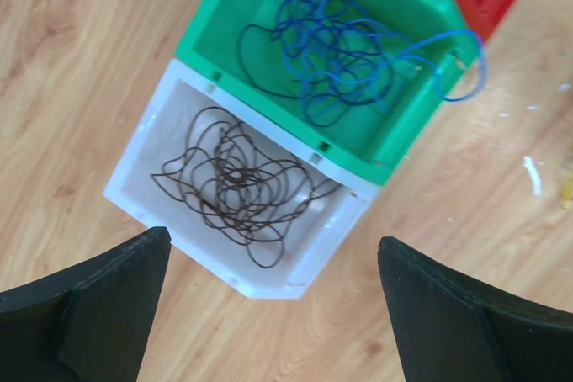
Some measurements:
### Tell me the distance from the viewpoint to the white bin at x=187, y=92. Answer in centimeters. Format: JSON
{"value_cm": 27.5}

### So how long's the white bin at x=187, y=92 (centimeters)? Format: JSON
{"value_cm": 18.3}

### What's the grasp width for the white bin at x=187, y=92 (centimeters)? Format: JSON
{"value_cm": 11.9}

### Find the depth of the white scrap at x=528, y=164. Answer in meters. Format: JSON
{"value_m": 0.297}

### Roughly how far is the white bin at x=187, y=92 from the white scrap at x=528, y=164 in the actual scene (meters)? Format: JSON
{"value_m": 0.282}

